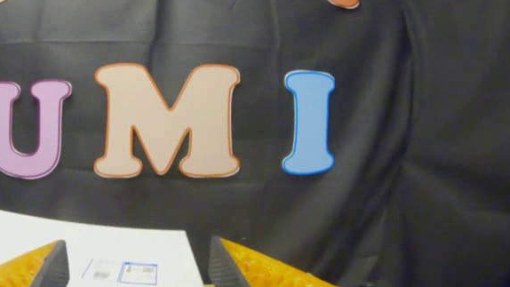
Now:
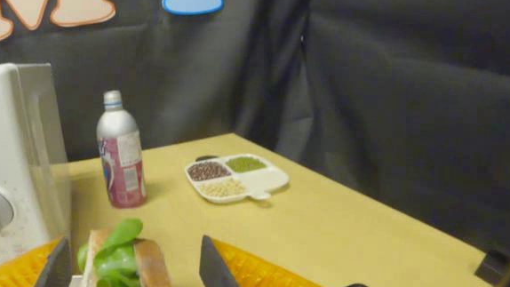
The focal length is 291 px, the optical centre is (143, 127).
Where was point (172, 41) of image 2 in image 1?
[282, 197]
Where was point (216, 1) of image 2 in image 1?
[328, 161]
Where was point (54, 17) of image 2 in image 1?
[183, 166]
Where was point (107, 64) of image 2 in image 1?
[220, 213]
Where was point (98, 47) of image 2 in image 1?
[216, 198]
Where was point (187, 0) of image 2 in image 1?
[304, 160]
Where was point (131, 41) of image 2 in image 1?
[246, 196]
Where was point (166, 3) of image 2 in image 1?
[285, 163]
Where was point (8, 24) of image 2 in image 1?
[138, 164]
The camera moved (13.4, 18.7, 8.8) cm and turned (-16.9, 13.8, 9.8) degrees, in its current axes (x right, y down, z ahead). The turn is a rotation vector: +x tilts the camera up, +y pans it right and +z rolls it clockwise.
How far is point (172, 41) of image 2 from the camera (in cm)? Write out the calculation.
Match in image 1: (282, 197)
Lens distortion: too large to triangulate
Depth by eye ≈ 69.5 cm
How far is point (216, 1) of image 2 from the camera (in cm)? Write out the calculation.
Match in image 1: (328, 161)
Lens distortion: too large to triangulate
Depth by eye ≈ 67.7 cm
